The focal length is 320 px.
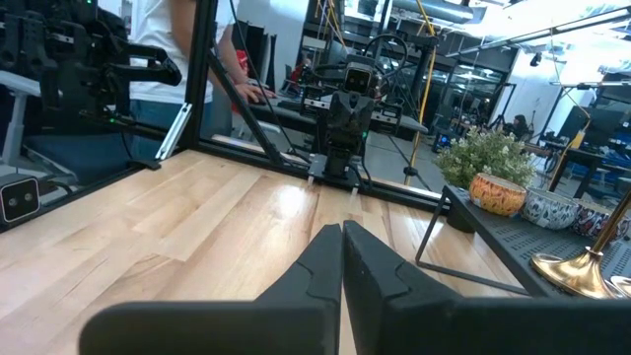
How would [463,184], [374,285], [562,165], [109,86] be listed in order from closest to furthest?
1. [374,285]
2. [463,184]
3. [109,86]
4. [562,165]

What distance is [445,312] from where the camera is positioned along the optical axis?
0.043 m

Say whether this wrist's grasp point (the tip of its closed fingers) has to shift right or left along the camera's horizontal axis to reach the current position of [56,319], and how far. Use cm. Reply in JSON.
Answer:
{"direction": "left", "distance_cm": 22.9}

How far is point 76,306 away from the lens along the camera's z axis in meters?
0.288

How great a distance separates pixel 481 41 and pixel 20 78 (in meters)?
5.327

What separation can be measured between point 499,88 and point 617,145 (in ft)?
5.237

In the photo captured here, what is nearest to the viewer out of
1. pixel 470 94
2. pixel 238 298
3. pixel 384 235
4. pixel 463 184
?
pixel 238 298

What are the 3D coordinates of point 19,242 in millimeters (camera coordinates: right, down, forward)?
(-320, 68, 346)

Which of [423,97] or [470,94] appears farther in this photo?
[470,94]

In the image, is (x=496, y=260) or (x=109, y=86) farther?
(x=109, y=86)

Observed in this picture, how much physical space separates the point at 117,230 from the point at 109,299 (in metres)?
0.129

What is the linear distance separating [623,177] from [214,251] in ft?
18.437

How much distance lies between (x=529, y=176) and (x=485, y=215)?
1.049 feet

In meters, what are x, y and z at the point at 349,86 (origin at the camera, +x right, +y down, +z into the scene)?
(0.070, -0.177, 0.606)

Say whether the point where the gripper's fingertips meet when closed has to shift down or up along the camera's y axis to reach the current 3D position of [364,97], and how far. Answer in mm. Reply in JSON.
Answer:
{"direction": "up", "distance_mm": 167}

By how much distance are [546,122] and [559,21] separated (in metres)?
1.375

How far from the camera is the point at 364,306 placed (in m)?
0.079

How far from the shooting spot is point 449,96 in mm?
4901

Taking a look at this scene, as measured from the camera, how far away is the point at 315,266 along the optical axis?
2.79 inches

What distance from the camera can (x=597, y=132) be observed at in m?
4.008

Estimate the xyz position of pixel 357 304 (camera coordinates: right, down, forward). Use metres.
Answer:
(0.012, 0.033, 0.085)

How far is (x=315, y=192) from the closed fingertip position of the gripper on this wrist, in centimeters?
59.7

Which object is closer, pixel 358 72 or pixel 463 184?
pixel 358 72

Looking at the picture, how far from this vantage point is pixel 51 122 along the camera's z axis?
4.396ft

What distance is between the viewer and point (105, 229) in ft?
1.320

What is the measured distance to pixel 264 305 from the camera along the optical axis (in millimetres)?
35

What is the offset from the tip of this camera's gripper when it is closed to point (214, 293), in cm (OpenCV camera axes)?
(-11.7, 10.5, 23.6)
